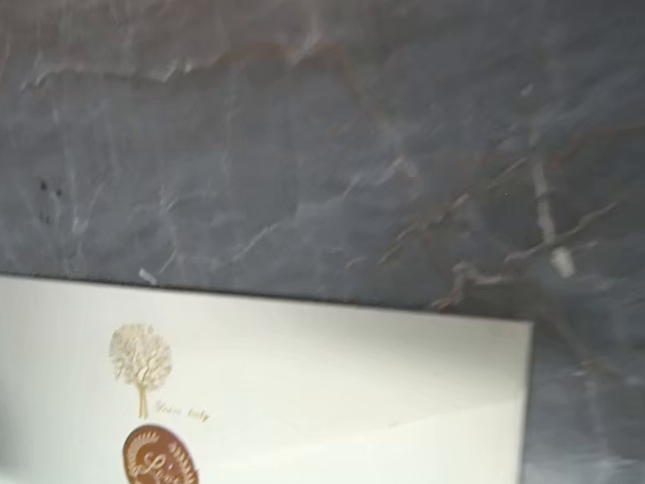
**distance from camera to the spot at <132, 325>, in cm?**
18.0 centimetres.

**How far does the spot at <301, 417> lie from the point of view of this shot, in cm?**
15.7 centimetres.

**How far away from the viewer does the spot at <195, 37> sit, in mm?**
163 millimetres.

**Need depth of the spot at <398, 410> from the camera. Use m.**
0.145 metres.

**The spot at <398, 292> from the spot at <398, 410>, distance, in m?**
0.030 metres.

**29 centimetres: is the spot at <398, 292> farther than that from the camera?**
Nope.

